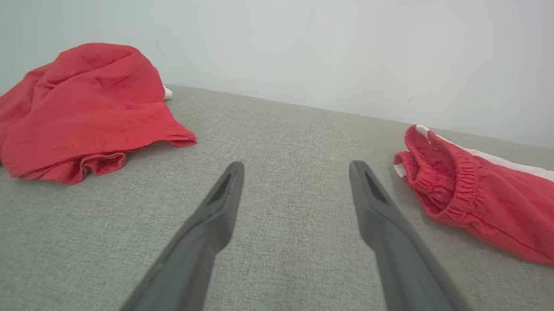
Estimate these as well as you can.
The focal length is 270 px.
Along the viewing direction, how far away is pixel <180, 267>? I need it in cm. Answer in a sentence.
In camera coordinates, pixel <180, 267> has a depth of 6.4 cm.
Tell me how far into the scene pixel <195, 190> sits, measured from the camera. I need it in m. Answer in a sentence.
Measured from the camera, pixel <195, 190> is 0.242 m away.
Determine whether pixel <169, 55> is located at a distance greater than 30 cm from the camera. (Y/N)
Y
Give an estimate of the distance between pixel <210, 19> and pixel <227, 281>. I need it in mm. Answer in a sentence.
Pixel <210, 19> and pixel <227, 281> are 540 mm apart.
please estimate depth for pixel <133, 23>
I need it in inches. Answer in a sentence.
Pixel <133, 23> appears at a camera distance of 22.6 in.
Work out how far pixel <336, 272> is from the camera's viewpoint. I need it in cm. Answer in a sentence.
Along the camera's viewing axis, pixel <336, 272> is 19.2 cm out.
